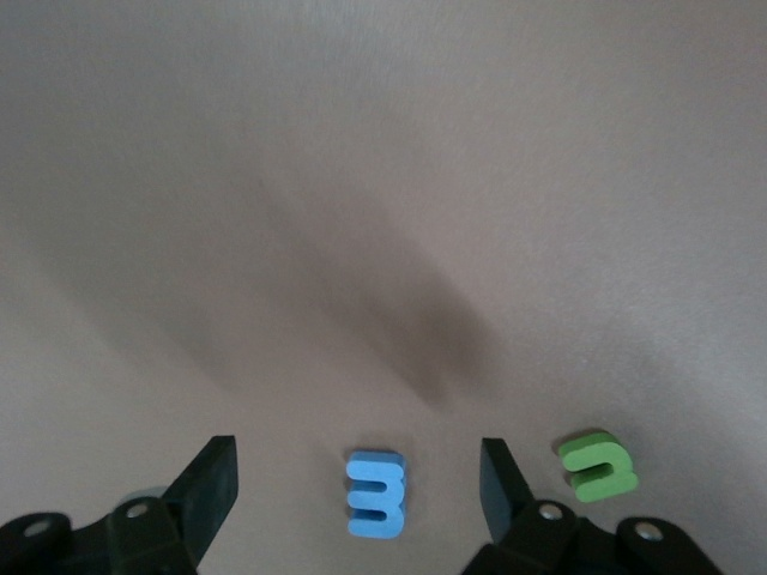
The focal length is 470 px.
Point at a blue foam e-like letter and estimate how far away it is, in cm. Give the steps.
Location: (378, 492)
Edge pixels: (375, 451), (375, 538)
Size in pixels = 538 - 451 = 87 px
Physical size ≈ 3.8 cm
Distance = focal length · physical size / size in pixels = 470 · 3.8 / 87 = 20.5 cm
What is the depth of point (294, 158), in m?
0.178
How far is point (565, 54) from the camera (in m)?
0.159
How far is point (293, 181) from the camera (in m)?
0.180
